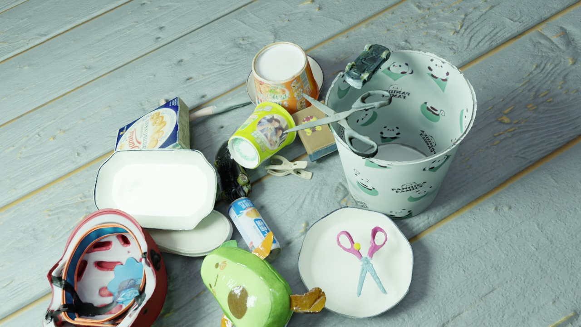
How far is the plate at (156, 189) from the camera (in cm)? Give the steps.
Edges: (94, 187), (217, 187)
Real span across the line of sight ~ 24.9 cm
Span in pixels = 217 - 94 = 123 px
Focal length ~ 420 px
Depth = focal length * real span / span in pixels = 420 * 24.9 / 123 = 85.0 cm
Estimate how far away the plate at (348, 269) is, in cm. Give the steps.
Edges: (297, 262), (413, 262)
Real span across the line of sight ~ 21.2 cm
Span in pixels = 413 - 297 = 116 px
Depth = focal length * real span / span in pixels = 420 * 21.2 / 116 = 76.8 cm
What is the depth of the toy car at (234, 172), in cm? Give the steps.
Edges: (224, 142), (240, 197)
Real span across the line of sight ~ 12.7 cm
Span in pixels = sqrt((240 - 224)**2 + (197 - 142)**2) = 57 px
Depth = focal length * real span / span in pixels = 420 * 12.7 / 57 = 93.6 cm
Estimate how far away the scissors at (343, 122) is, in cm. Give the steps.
Edges: (284, 132), (391, 96)
Real span across the line of sight ~ 17.4 cm
Span in pixels = sqrt((391 - 284)**2 + (132 - 96)**2) = 113 px
Depth = focal length * real span / span in pixels = 420 * 17.4 / 113 = 64.7 cm
